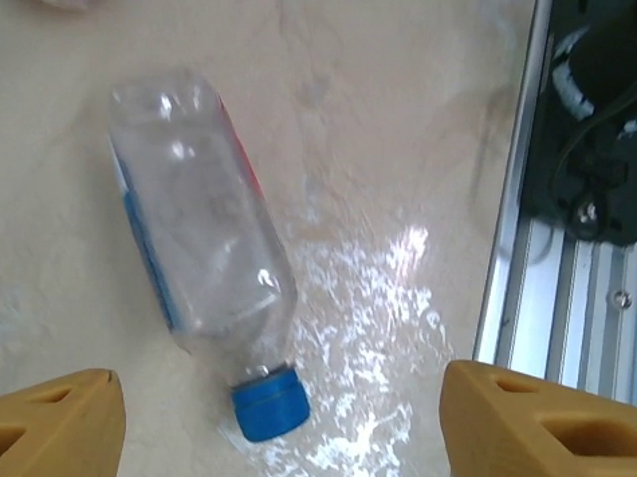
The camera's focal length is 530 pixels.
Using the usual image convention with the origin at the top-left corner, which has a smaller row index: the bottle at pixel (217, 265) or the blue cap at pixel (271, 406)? the bottle
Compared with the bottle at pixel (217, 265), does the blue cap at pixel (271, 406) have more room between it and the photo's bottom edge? no
